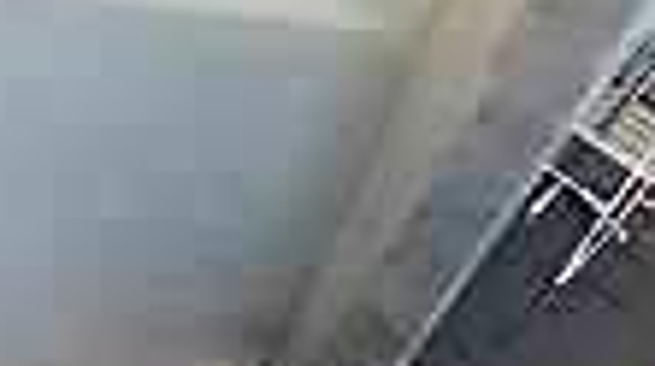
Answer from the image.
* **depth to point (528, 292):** 5.2 ft.
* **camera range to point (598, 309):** 5.3 ft.
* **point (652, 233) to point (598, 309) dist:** 2.1 ft.
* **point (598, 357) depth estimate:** 4.8 ft.
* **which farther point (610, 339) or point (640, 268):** Point (640, 268).
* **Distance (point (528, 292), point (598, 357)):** 0.8 ft.
